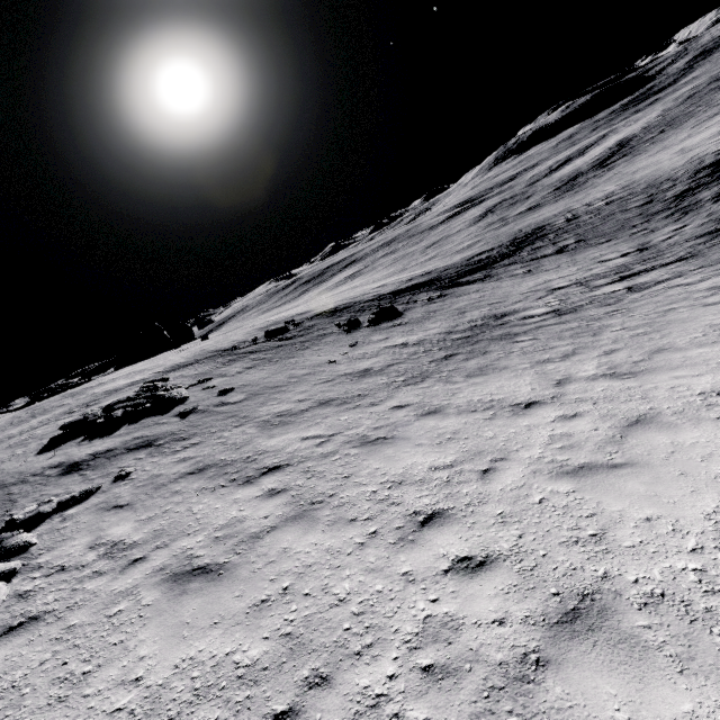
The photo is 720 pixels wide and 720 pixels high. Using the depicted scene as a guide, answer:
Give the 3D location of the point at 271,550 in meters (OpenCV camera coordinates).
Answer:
(-1.32, 2.85, 5.38)

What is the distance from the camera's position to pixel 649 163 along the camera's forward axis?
38344 mm

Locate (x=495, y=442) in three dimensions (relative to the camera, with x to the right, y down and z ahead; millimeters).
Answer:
(2590, 1580, 6879)

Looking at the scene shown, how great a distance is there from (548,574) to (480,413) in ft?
15.4

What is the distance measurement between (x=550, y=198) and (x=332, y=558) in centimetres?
5600

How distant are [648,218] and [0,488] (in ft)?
119

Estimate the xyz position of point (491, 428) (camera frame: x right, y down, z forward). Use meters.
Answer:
(2.73, 1.42, 7.50)

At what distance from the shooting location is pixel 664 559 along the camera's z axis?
3600mm

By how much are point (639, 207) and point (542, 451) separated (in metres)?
30.9

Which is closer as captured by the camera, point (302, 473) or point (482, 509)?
point (482, 509)

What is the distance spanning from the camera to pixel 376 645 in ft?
11.7

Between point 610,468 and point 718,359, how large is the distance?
4.96 m

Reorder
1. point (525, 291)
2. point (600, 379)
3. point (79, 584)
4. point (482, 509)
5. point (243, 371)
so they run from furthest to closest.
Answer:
point (525, 291), point (243, 371), point (600, 379), point (79, 584), point (482, 509)

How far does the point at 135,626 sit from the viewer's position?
4578 millimetres

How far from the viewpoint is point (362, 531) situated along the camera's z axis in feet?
17.4

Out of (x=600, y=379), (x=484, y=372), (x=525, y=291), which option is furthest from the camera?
(x=525, y=291)

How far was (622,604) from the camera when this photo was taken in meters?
3.28

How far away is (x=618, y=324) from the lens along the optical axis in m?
12.2

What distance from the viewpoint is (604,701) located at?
264 cm

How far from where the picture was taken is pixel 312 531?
5590 mm

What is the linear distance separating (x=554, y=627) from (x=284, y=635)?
2.74 meters

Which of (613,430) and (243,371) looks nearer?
(613,430)

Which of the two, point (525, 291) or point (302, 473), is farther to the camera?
point (525, 291)
